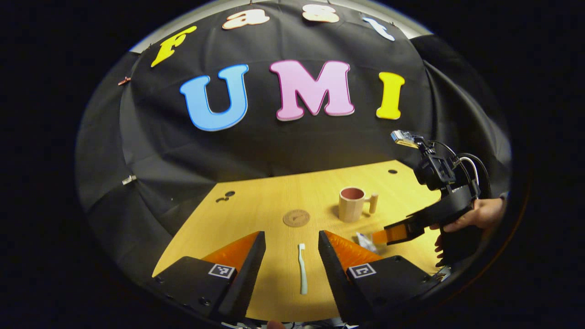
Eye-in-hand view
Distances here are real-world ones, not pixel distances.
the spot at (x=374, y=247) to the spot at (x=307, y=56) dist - 820 millimetres
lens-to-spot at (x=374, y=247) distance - 286 millimetres
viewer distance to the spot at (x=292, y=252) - 331 millimetres
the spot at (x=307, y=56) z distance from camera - 460 millimetres
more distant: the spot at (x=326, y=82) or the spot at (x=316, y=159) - The spot at (x=316, y=159)
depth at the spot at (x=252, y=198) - 618 millimetres
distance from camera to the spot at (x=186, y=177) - 672 millimetres
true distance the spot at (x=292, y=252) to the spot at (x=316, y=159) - 526 millimetres
